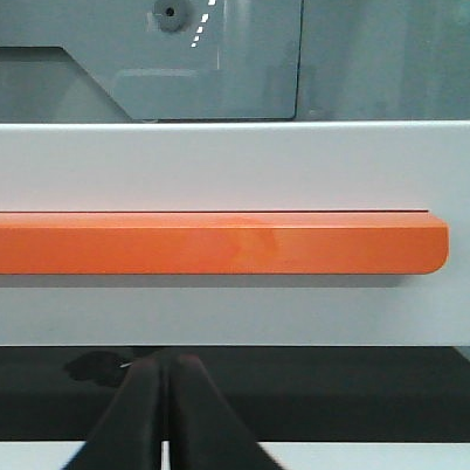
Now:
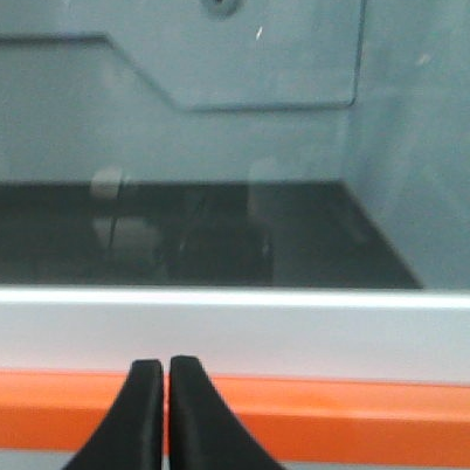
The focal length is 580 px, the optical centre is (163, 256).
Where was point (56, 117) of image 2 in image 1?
hidden
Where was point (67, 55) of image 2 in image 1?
[23, 64]
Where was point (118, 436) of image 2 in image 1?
on the gripper
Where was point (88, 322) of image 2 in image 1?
[27, 150]
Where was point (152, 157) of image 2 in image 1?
hidden
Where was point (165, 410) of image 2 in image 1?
on the gripper
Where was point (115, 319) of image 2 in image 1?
[53, 147]
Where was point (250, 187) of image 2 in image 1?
hidden
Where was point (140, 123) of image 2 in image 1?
hidden
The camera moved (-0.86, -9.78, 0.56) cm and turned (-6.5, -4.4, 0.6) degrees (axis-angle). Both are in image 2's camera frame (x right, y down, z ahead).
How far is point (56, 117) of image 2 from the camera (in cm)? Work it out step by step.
In image 1: hidden, so can't triangulate
Depth ≈ 93.4 cm
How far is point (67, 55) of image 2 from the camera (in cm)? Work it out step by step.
In image 1: (23, 64)
Lens distortion: small
Without the rotation = (23, 64) rotated by (6.5, 4.4, -0.6) degrees = (62, -7)
Disparity in y = -7 − 55 = -62 px
Pixels from centre = -7 − 256 = -263 px
Depth = (focal length × move down − pixels from centre × move ahead) / disparity = (580 × (-9.78) − (-263) × 0.56) / (-62) = (-5672.4 − (-147.28)) / (-62) = -5525.12 / (-62) = 89.1 cm
